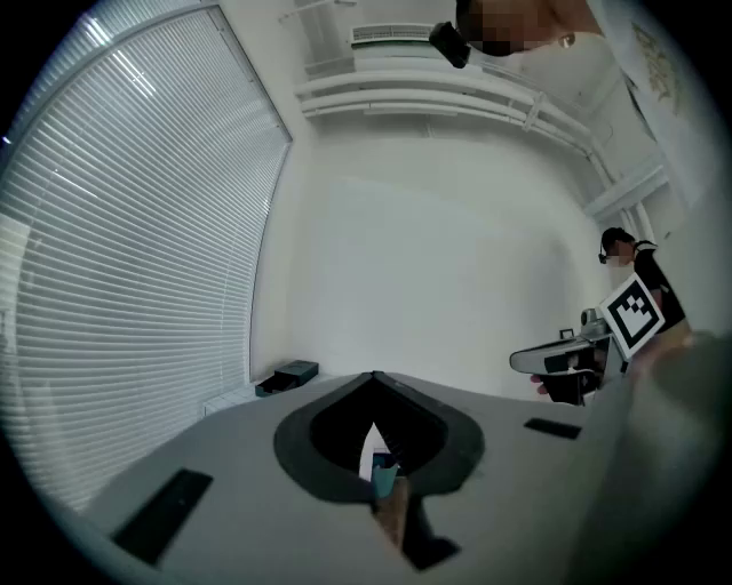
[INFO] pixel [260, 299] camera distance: 81.6 cm
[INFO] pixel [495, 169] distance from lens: 104.8 cm
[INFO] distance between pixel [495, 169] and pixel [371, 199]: 109.4 cm
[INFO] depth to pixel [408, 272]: 99.5 cm
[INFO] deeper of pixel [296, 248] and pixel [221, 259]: Pixel [296, 248]
